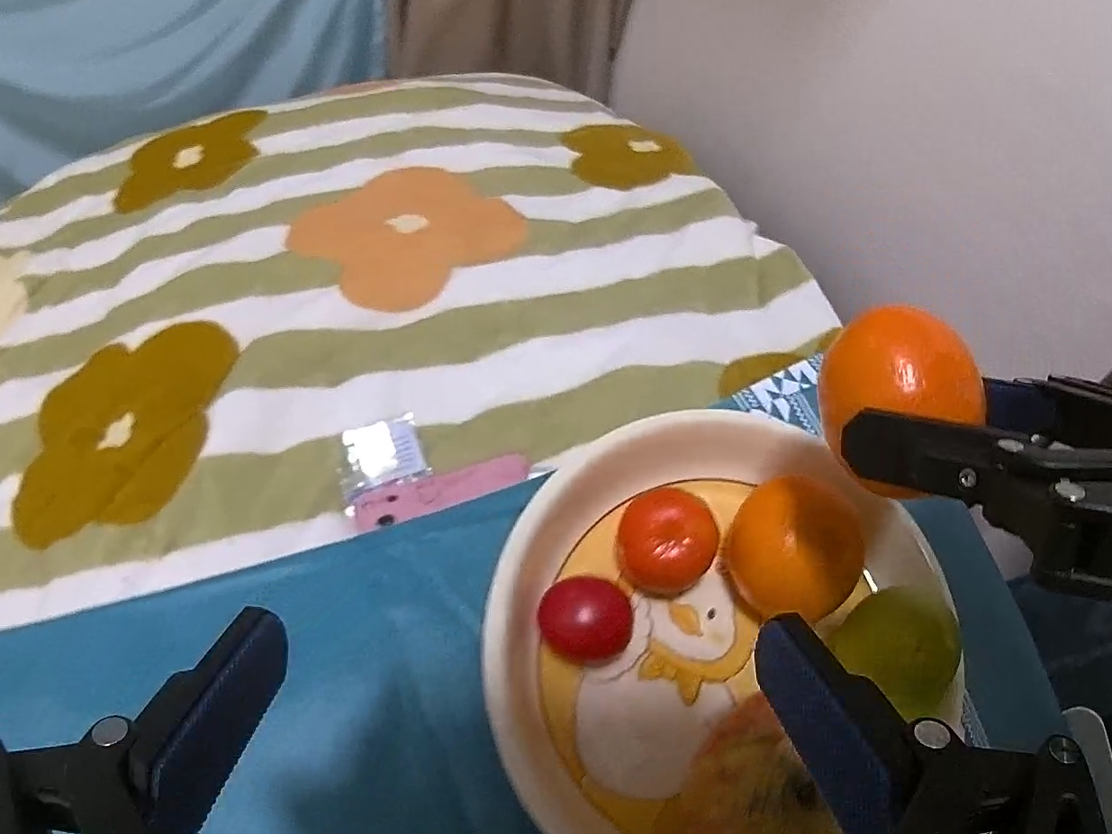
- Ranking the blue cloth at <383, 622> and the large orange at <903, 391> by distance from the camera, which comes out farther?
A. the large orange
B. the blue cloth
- B
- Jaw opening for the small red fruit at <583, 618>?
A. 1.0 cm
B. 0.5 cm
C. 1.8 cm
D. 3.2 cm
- D
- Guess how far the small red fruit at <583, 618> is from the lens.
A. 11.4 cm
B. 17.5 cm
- B
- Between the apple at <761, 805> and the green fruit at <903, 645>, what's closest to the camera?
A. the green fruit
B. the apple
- B
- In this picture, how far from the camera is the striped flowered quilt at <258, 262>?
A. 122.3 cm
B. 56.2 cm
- B
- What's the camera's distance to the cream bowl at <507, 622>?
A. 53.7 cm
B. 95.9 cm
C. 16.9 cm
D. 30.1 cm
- C
